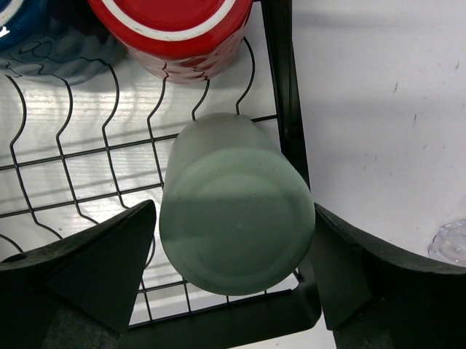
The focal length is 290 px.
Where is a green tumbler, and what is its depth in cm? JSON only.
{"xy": [238, 216], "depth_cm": 10.8}
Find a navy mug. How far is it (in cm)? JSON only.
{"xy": [52, 39], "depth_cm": 14.6}
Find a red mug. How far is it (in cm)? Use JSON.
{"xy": [185, 40], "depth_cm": 13.5}
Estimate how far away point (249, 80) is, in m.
0.240
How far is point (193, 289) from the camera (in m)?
0.279
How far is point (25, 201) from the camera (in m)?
0.249
